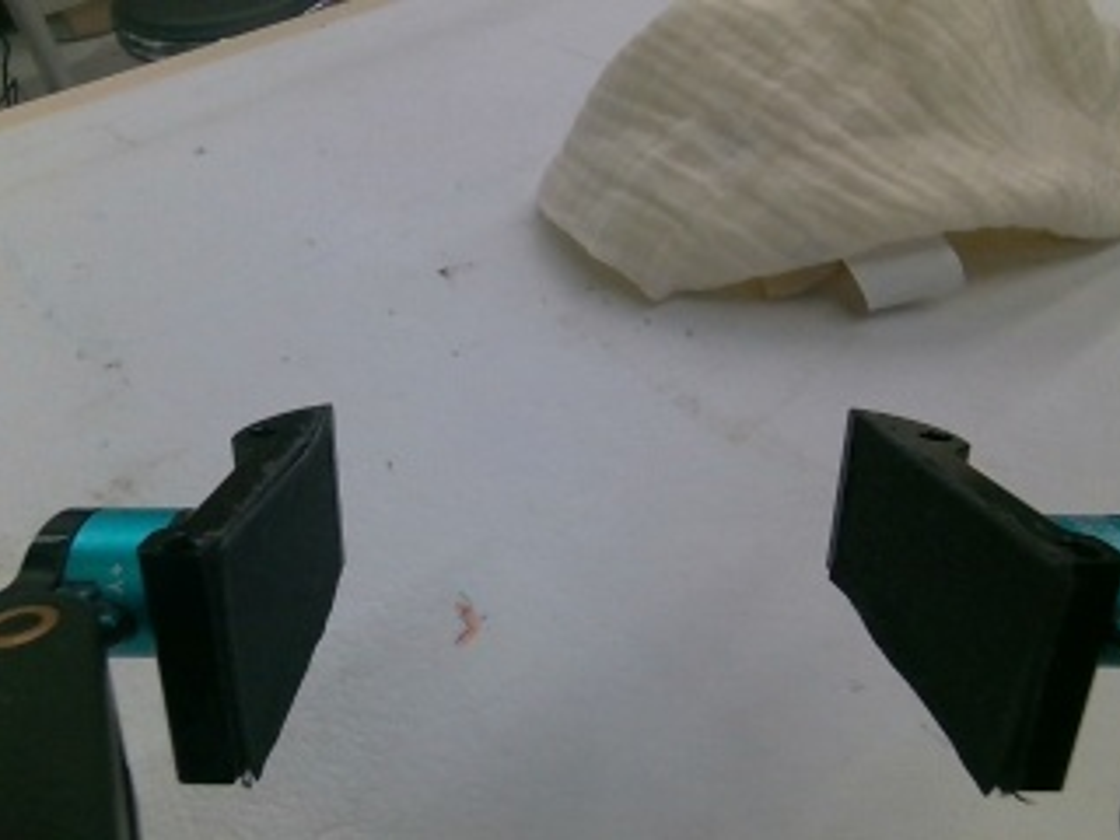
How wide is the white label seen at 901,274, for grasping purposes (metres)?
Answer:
0.018 m.
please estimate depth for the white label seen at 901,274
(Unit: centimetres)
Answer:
24.5 cm.
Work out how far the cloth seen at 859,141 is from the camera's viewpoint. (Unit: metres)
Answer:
0.236 m.
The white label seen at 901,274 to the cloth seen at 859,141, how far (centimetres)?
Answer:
4.4 cm.
